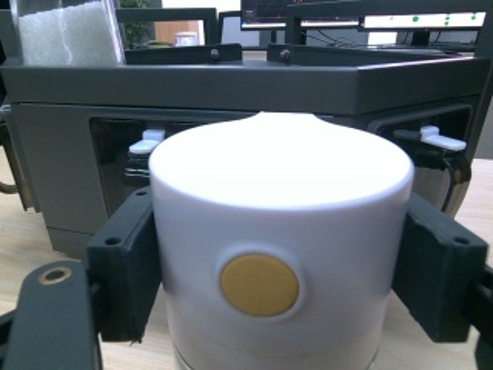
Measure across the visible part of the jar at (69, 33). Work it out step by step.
True size ~ 7.0 cm
Edges: (17, 33), (119, 33)
Apparent size = 119 - 17 = 102 px
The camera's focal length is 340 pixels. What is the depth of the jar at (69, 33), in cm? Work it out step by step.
Depth = focal length * true size / apparent size = 340 * 7.0 / 102 = 23.3 cm
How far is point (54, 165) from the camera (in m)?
0.25
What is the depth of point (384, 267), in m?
0.07
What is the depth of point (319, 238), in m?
0.06
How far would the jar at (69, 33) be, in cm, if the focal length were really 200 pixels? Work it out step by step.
Depth = focal length * true size / apparent size = 200 * 7.0 / 102 = 13.7 cm
